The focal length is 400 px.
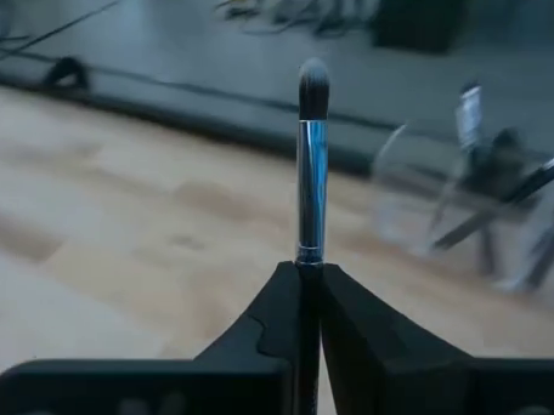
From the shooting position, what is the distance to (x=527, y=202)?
28.5 centimetres

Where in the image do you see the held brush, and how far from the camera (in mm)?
[311, 171], 95 mm

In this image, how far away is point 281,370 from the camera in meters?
0.038

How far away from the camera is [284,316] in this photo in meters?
0.074

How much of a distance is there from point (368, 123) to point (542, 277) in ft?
5.738

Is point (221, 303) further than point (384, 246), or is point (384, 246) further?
point (384, 246)

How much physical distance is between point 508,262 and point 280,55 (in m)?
2.478

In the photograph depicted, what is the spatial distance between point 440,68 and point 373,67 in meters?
0.384

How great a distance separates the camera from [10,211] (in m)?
0.399

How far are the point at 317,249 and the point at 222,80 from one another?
2.383 m

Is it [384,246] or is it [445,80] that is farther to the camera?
[445,80]

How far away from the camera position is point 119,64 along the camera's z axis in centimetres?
255.5

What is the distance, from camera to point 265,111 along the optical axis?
2074 mm

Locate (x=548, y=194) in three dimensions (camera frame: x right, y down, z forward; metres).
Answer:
(0.195, -0.009, 0.284)

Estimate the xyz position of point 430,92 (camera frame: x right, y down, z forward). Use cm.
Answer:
(83.0, -62.1, 213.9)

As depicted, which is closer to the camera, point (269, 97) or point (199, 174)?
point (199, 174)

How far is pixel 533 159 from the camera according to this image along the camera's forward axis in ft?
0.999

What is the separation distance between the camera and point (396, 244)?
35.0cm

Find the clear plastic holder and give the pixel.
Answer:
(513, 220)
